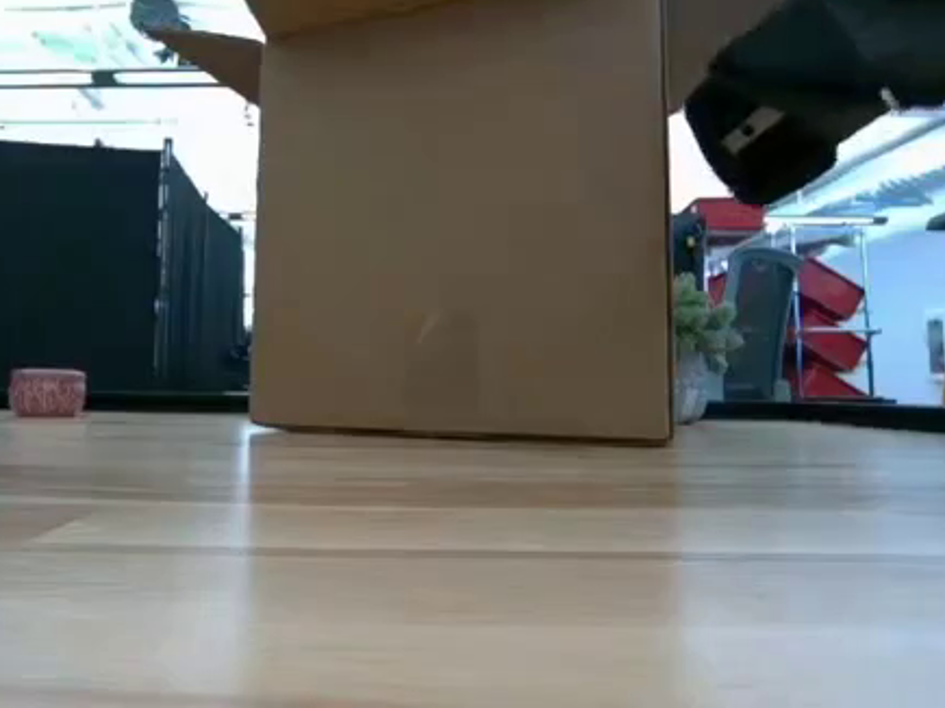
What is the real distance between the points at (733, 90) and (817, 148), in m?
0.102
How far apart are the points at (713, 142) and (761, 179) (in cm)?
2.8
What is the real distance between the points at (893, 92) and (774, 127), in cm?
4.5
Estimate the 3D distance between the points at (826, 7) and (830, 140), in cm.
6.3
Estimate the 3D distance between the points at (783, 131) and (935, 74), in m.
0.085
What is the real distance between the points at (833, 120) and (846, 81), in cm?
1.4
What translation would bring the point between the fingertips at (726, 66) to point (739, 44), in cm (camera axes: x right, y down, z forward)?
0.2, -0.5, -0.4
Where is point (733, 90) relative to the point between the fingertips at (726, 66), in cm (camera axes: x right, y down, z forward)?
0.4, 0.6, 0.4
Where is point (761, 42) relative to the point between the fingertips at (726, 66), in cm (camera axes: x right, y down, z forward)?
0.9, -0.6, -0.4
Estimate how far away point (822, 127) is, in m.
0.256
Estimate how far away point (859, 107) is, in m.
0.246
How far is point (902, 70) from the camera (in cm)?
22.6
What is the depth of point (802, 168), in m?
0.298
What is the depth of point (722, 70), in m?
0.228
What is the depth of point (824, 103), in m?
0.241
